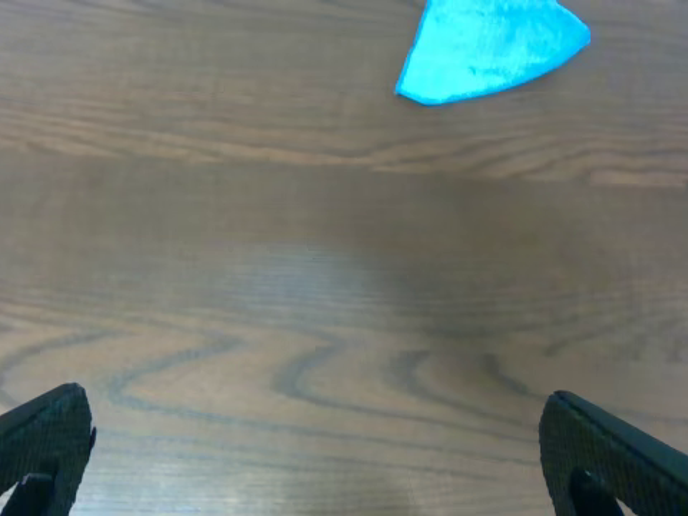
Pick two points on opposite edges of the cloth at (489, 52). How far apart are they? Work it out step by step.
True span ≈ 18.0 cm
Endpoints: (410, 52), (576, 52)
Span in the image = 576 − 410 = 166 px
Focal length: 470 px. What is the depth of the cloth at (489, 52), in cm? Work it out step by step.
Depth = focal length × true span / span in the image = 470 × 18.0 / 166 = 51.0 cm
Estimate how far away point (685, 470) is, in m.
0.063
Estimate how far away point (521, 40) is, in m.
0.505
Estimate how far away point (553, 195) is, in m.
0.459
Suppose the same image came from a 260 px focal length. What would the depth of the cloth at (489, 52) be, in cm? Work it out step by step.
Depth = focal length × true span / span in the image = 260 × 18.0 / 166 = 28.2 cm
